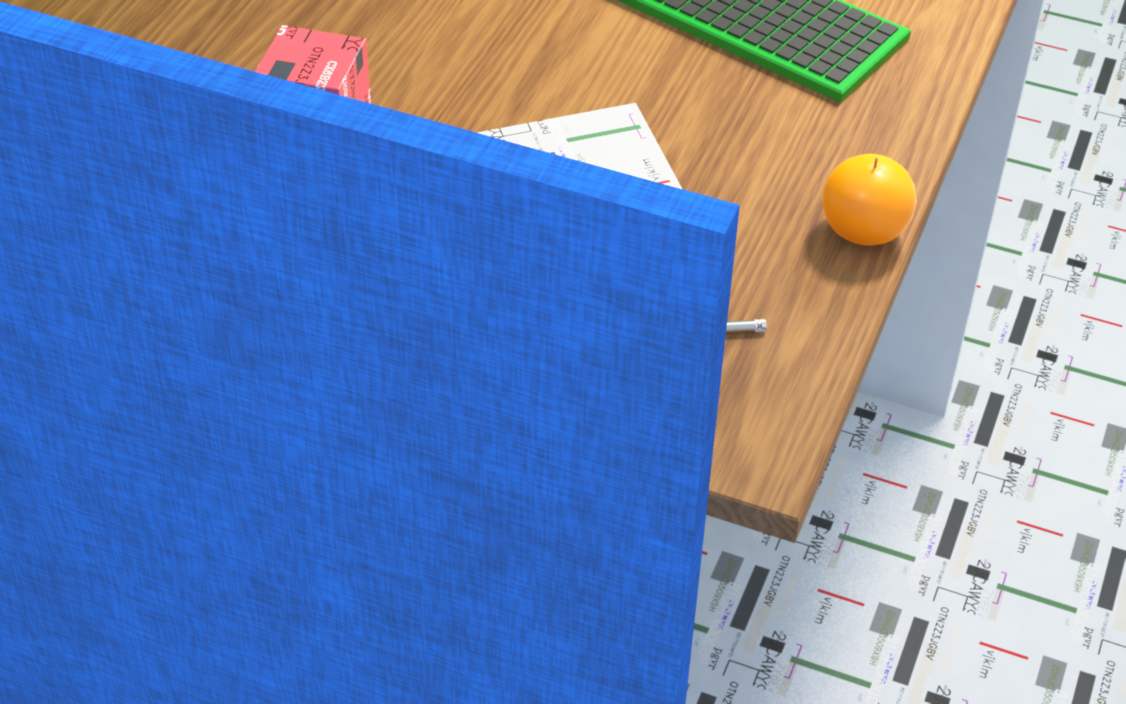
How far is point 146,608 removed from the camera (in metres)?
1.21

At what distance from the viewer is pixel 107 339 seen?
102.2cm

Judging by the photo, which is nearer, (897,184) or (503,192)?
(503,192)

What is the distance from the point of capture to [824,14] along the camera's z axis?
1873mm

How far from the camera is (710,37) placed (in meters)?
1.86

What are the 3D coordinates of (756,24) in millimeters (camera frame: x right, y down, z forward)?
(192, -325, 1864)

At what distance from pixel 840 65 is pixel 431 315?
100.4 cm

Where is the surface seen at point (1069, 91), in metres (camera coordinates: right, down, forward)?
(0.871, -0.447, 3.234)

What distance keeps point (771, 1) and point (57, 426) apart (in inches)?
39.93

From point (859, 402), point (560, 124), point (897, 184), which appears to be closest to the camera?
point (897, 184)

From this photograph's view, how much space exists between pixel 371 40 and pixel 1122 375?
140.1 centimetres

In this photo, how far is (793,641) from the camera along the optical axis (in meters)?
2.43

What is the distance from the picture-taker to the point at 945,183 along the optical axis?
2419 millimetres

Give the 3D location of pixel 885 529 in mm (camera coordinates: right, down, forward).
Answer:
(439, 241, 2558)

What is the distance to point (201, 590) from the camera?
1.17 metres

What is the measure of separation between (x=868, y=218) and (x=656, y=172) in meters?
0.20

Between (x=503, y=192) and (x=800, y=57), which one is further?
(x=800, y=57)

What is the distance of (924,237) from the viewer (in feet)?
8.18

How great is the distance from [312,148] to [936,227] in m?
1.73

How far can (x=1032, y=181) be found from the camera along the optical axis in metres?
3.07

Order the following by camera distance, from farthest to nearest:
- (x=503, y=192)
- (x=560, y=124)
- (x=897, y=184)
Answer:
(x=560, y=124) > (x=897, y=184) > (x=503, y=192)

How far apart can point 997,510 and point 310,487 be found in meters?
1.71
